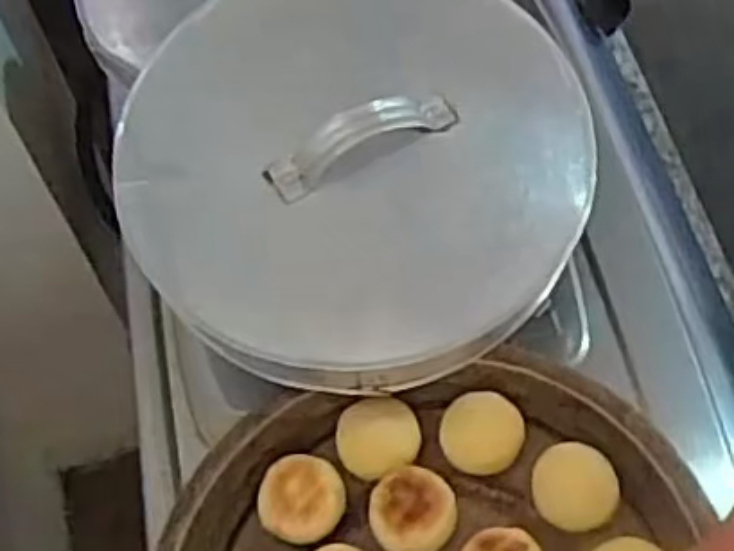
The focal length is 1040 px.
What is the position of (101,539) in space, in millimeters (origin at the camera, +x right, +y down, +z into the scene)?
(-275, 273, 1108)

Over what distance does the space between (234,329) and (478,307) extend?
0.121m

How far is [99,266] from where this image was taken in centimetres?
83.5

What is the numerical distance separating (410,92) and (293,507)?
0.752 ft

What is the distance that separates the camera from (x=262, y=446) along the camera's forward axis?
1.756 ft

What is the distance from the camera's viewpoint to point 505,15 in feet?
1.938

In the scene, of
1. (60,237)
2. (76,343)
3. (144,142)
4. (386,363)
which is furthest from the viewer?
(76,343)

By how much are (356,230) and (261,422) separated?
10.8cm

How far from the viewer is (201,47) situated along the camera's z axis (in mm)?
594

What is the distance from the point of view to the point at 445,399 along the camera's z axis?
1.787 feet

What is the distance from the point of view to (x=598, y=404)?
51.3 centimetres

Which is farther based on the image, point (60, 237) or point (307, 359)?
point (60, 237)

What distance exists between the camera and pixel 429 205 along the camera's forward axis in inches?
21.39

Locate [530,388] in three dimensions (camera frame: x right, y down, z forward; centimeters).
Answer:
(8.4, 5.8, 53.2)

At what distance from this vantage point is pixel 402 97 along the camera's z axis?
0.551 m

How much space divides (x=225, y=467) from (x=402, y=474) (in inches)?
3.46

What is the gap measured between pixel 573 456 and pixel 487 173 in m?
0.155

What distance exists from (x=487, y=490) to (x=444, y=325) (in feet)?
0.287

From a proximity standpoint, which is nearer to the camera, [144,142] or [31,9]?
[144,142]

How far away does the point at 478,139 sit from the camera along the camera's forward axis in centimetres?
56.3

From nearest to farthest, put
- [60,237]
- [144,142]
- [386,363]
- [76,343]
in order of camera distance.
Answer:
[386,363], [144,142], [60,237], [76,343]

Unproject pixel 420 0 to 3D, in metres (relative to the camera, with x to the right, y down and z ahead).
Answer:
(0.031, -0.159, 0.598)

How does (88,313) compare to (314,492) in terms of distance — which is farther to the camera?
(88,313)
